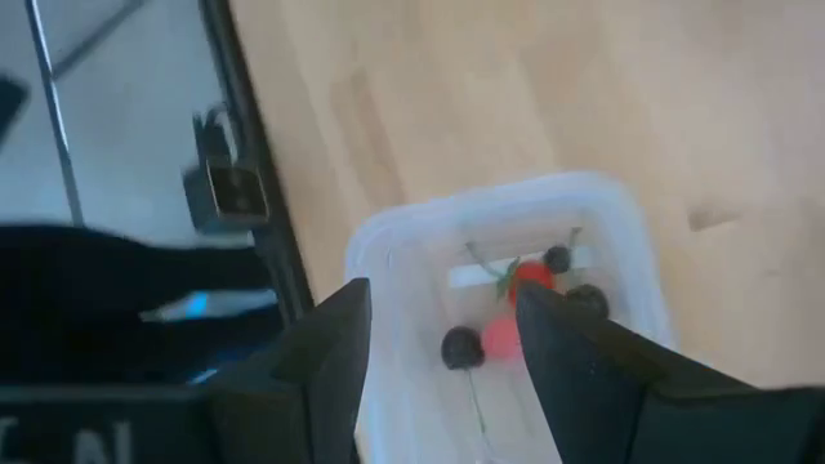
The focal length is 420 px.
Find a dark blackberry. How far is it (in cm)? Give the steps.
Pixel: (462, 353)
Edge pixels: (459, 326), (464, 367)
Size in pixels = sqrt((464 - 459)**2 + (367 - 326)**2) = 41 px
Physical size ~ 2.3 cm
Distance = focal length * physical size / size in pixels = 420 * 2.3 / 41 = 23.6 cm
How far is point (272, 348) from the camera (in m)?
0.068
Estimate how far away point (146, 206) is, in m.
1.421
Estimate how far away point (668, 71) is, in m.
0.213
